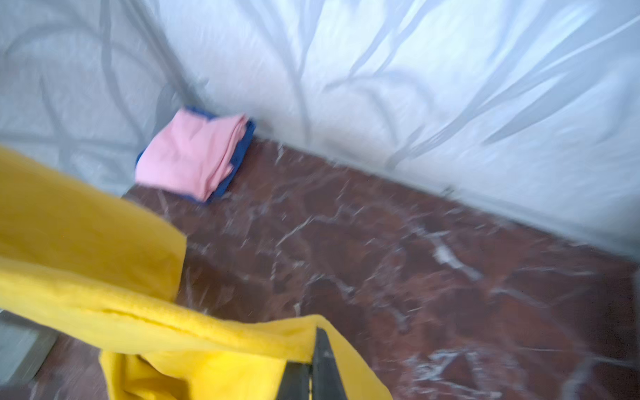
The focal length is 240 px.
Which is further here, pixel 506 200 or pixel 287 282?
pixel 506 200

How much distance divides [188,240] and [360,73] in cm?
43.0

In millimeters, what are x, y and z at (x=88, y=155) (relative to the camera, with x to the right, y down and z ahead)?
(-543, -98, 527)

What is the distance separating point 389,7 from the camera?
321mm

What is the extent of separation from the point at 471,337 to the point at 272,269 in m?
0.297

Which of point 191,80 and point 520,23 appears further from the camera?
point 191,80

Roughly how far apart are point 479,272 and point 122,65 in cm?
81.5

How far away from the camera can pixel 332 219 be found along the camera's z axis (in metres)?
0.439

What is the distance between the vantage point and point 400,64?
0.365m

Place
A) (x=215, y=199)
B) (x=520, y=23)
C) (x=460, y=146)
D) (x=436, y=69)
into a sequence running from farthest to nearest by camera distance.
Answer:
1. (x=215, y=199)
2. (x=460, y=146)
3. (x=436, y=69)
4. (x=520, y=23)

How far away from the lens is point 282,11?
0.394 metres

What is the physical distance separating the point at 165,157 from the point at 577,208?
2.519 ft

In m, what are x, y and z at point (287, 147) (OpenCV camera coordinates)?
(-0.078, -0.115, 0.557)

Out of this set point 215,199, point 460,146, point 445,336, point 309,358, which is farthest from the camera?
point 215,199

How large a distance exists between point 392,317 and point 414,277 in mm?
67

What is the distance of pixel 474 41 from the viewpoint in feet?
0.997

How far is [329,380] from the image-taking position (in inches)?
2.61

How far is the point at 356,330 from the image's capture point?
339mm

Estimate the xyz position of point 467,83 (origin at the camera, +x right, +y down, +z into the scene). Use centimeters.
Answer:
(20.1, -15.0, 34.0)

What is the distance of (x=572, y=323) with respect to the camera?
317 millimetres

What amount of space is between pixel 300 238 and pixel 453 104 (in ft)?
1.030

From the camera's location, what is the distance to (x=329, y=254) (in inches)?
15.88

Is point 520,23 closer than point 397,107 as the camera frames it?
Yes
